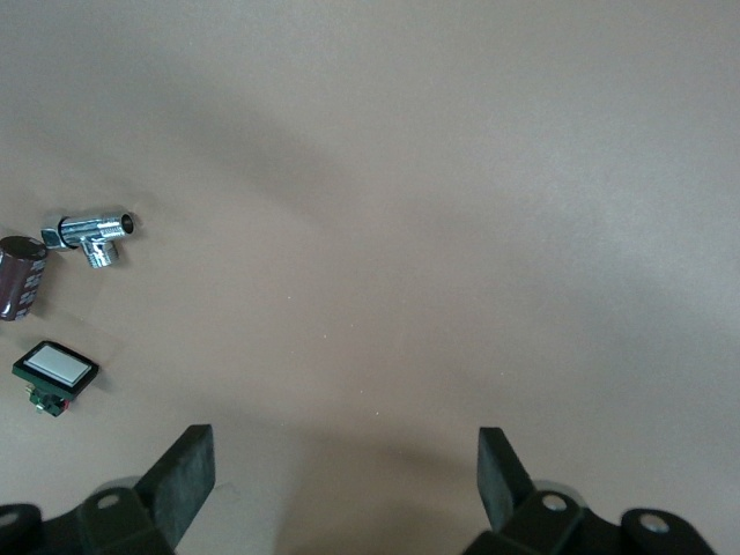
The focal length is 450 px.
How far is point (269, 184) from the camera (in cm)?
31.4
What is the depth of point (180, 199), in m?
0.322
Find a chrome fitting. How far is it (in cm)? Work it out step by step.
Location: (94, 234)
Edges: (87, 218), (91, 266)
Apparent size = √((91 − 87)² + (266 − 218)²) = 48 px
Actual size ≈ 3.6 cm
Distance from the camera = focal length × actual size ÷ apparent size = 450 × 3.6 ÷ 48 = 33.8 cm
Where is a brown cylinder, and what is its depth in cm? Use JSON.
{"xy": [21, 253], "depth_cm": 32.2}
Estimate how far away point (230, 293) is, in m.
0.348
